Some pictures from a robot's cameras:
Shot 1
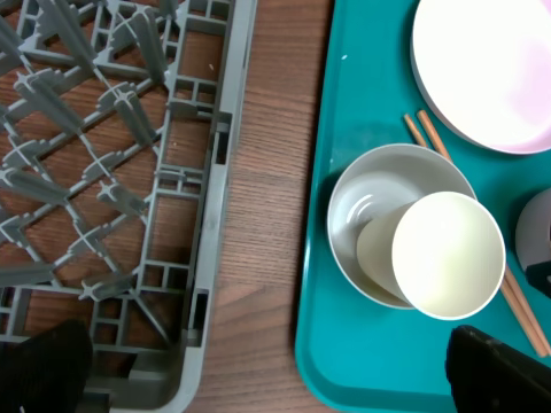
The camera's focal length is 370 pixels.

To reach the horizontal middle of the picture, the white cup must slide left.
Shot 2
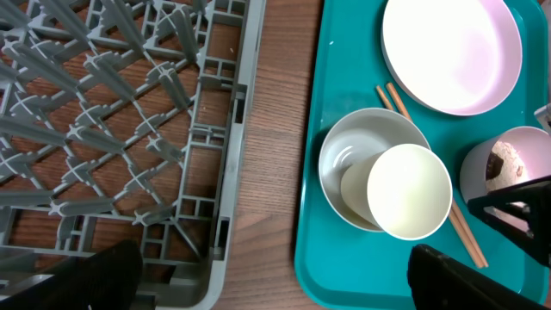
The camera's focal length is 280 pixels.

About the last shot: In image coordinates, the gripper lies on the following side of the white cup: left.
